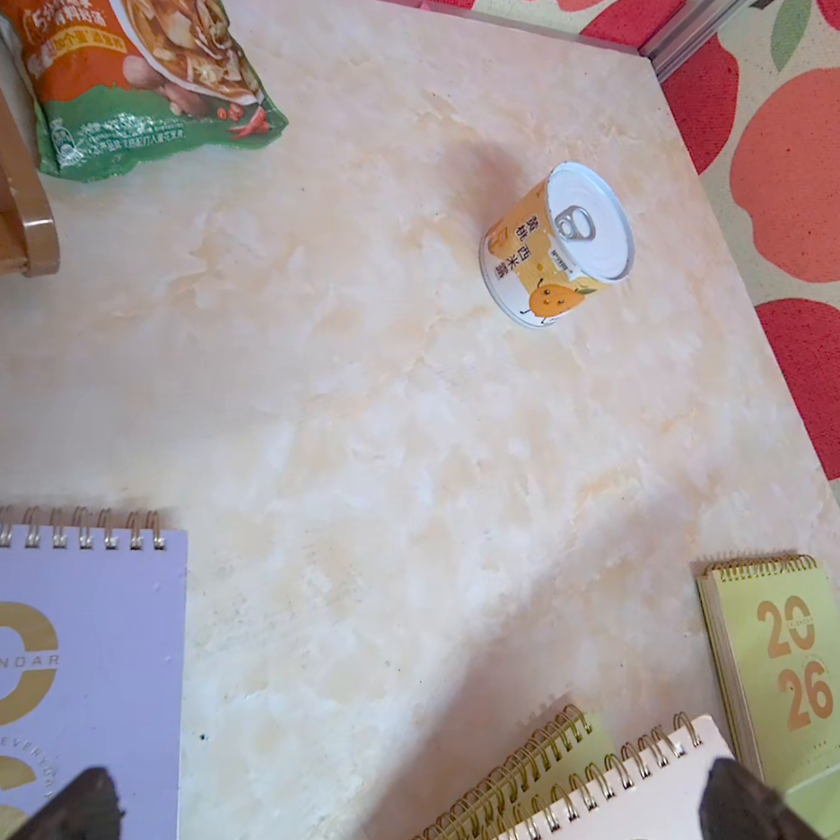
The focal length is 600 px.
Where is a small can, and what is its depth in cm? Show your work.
Location: (558, 249)
Edge pixels: (498, 305), (616, 198)
Size in pixels = √((616 - 498)² + (305 - 198)²) = 159 px
True size ≈ 9.5 cm
Depth = focal length × true size / size in pixels = 600 × 9.5 / 159 = 35.8 cm
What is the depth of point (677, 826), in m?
0.251
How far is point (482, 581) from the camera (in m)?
0.323
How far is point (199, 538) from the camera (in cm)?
25.3
